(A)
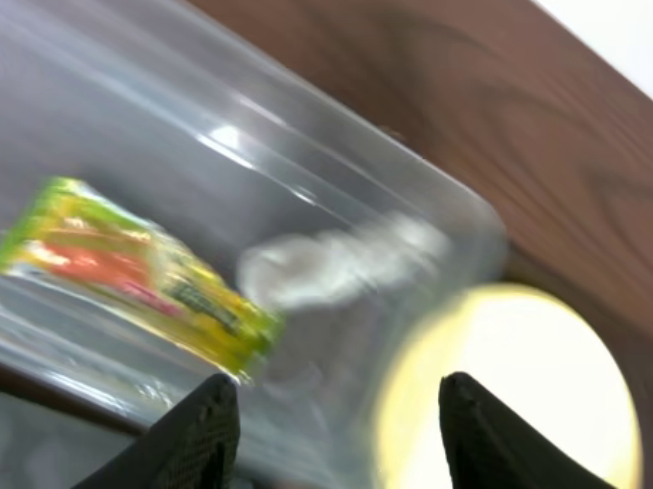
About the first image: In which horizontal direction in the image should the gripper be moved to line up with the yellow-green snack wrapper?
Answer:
left
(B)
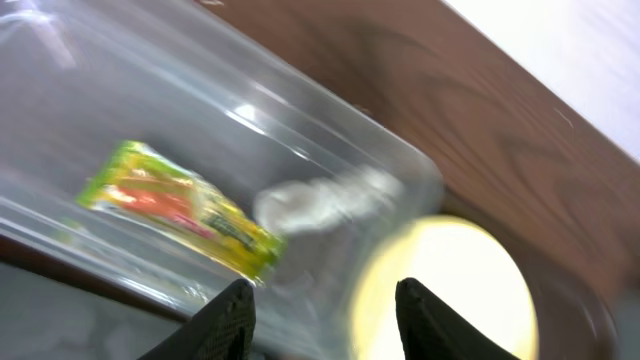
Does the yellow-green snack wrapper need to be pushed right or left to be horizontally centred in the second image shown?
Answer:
right
